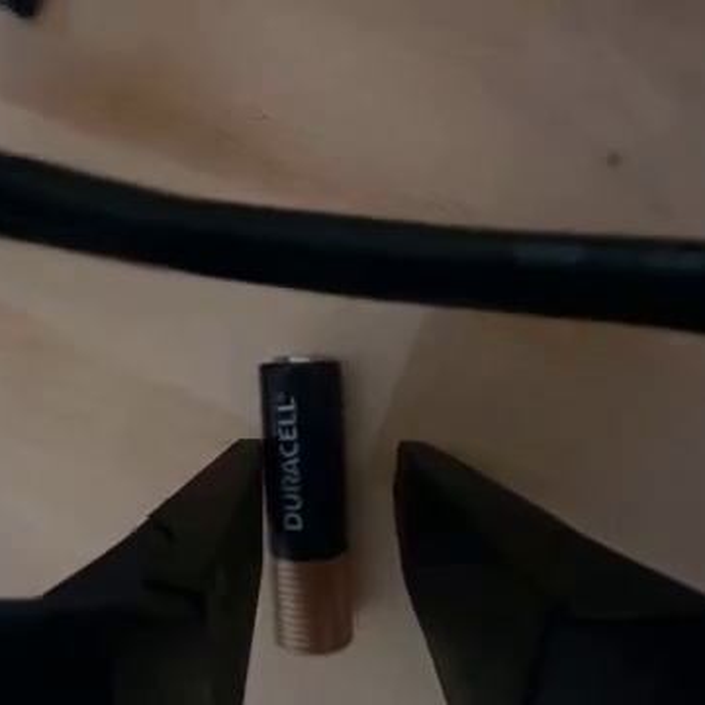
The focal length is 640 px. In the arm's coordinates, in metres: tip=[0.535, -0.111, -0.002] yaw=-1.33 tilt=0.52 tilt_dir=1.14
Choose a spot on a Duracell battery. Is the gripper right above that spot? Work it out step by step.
Duracell battery: at (304, 429)
Going straight down, the gripper lands at: (325, 468)
Error right in the image ≈ 0.005 m, ignoring height (the point only appears left of the landing spot because of the viewpoint)
Error up in the image ≈ 0.010 m
Image right, in the arm's axes = (cos(yaw), sin(yaw)) = (cos(-1.33), sin(-1.33)) = (0.238, -0.971)
Image up, in the arm's axes = (-sin(yaw), cos(yaw)) = (0.971, 0.238)
Move = error right × image right + error up × image up = 0.005 × (0.238, -0.971) + 0.010 × (0.971, 0.238) = (0.011, -0.002) m
Goal = tip + move = (0.535, -0.111) + (0.011, -0.002) = (0.546, -0.113) m
Length of the move = √(0.011² + (-0.002)²) = 0.011 m
Lined up (within 0.02 m)? 0.011 < 0.02, so yes
